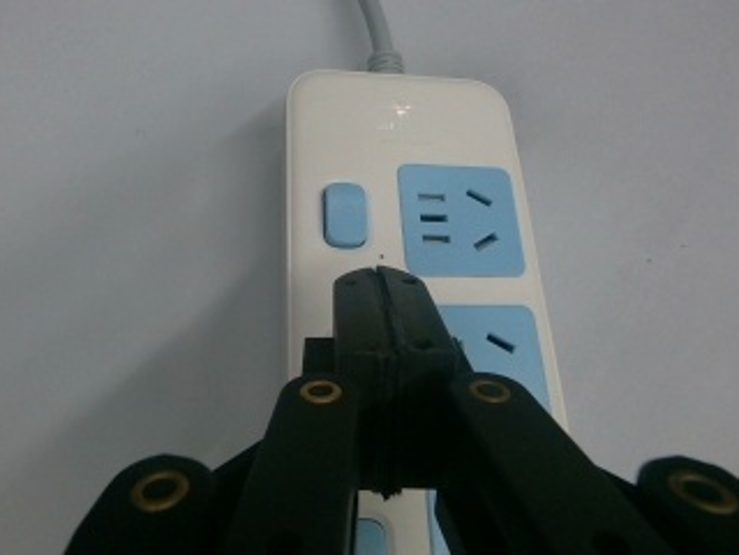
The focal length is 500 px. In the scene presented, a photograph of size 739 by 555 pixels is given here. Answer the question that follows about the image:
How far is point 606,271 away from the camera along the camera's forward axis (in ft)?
0.604

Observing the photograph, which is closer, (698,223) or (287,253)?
(287,253)

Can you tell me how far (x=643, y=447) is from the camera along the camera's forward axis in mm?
165

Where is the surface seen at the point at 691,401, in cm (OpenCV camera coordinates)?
(10.6, 4.1, 17.4)

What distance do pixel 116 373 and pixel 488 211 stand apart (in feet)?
0.382

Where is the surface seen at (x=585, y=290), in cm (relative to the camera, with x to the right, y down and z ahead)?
(7.4, 0.4, 18.0)

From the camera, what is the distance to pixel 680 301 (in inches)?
7.33

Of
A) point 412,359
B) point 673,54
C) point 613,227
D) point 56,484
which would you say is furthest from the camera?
point 673,54

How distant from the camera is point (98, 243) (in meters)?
0.149

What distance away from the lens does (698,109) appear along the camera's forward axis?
0.220 meters

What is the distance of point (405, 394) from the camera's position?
0.079 meters

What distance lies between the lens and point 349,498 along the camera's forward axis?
5.4 cm

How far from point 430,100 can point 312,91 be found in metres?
0.036

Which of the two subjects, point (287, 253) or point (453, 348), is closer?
point (453, 348)

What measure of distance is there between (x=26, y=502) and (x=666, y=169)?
0.799 feet

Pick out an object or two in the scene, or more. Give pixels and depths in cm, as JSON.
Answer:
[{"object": "blue switch", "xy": [347, 213], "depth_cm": 13.6}, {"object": "white power strip", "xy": [416, 243], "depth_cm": 13.9}]

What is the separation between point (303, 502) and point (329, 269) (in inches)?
3.31

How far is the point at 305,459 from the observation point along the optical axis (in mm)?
58
